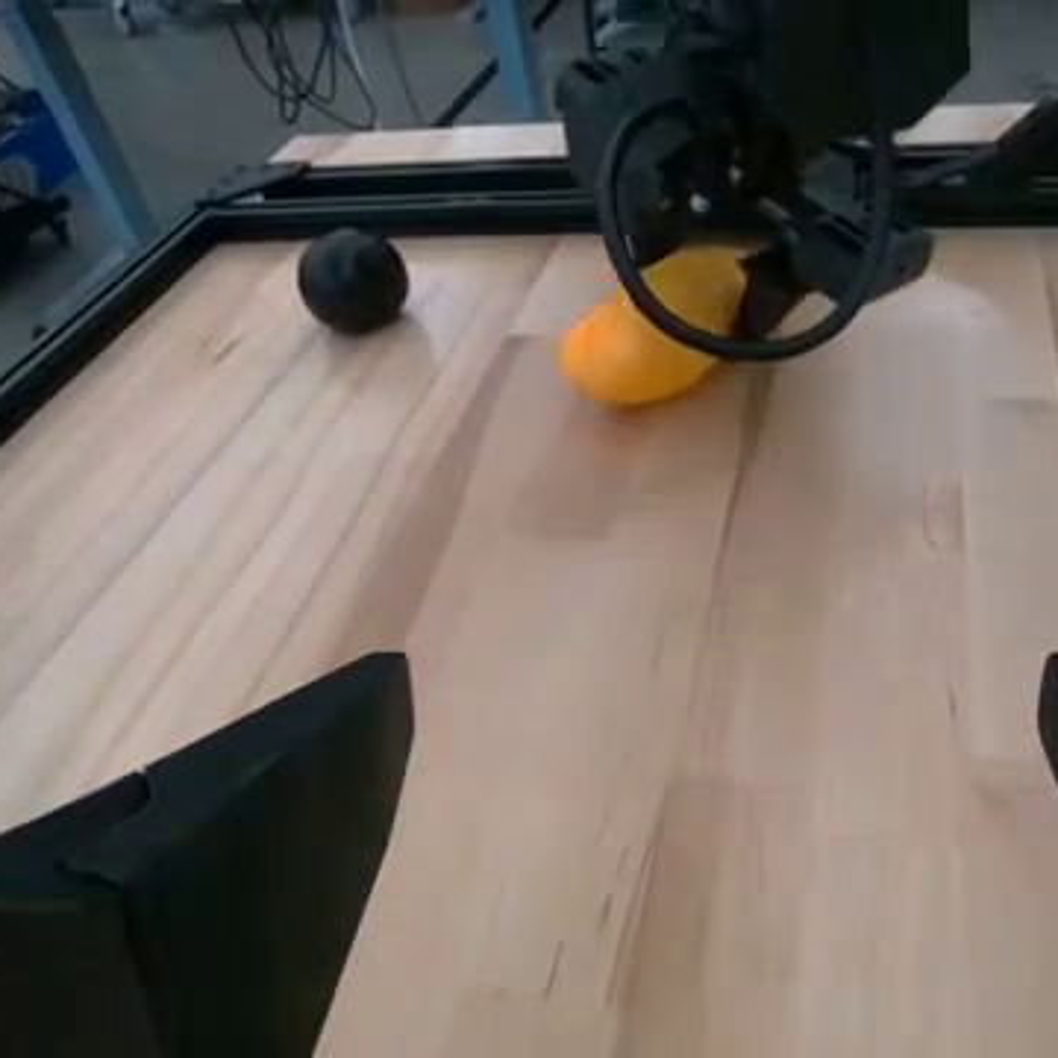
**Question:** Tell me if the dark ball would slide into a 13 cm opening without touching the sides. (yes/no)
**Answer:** yes

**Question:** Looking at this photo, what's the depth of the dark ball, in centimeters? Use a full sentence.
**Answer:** The dark ball sits 51.6 cm from the camera.

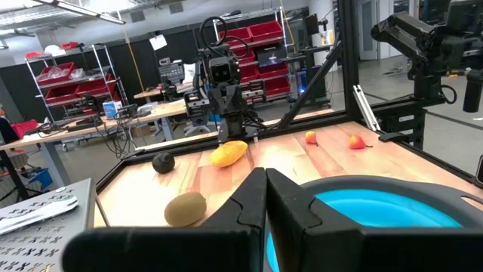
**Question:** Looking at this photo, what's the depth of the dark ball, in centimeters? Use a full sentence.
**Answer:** The dark ball sits 64.7 cm from the camera.

